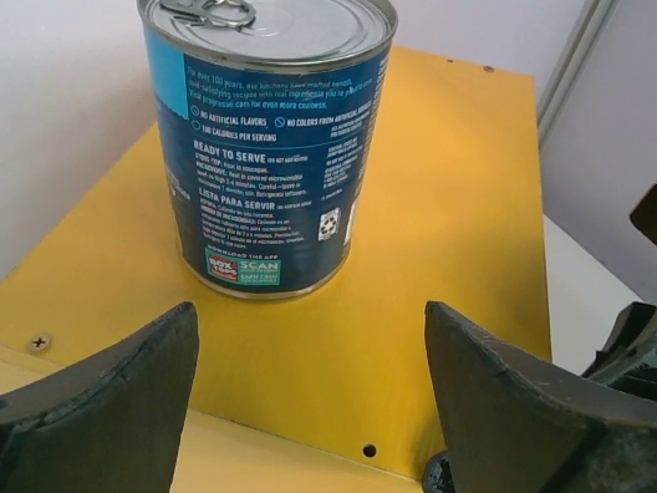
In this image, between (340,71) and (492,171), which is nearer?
(340,71)

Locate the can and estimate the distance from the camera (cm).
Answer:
(268, 131), 15.7 cm

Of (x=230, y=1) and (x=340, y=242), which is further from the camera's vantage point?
(x=340, y=242)

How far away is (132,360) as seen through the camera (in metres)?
0.097

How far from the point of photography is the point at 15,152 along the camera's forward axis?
439mm

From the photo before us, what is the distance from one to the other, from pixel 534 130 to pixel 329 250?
21.3cm

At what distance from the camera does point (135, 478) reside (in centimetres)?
9.6

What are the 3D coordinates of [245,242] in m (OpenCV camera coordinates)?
(-0.033, -0.002, 0.192)

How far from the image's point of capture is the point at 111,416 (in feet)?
0.282

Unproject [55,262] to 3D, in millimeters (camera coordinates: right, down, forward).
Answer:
(-123, 7, 214)

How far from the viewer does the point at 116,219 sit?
23.6 cm

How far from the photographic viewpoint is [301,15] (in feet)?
0.556

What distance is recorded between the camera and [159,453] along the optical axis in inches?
4.37

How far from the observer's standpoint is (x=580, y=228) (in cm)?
83.7

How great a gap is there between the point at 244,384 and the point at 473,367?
0.108 m

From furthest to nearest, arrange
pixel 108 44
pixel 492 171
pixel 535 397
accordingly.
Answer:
pixel 108 44, pixel 492 171, pixel 535 397

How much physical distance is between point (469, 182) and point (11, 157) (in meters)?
0.410

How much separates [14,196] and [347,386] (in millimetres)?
434
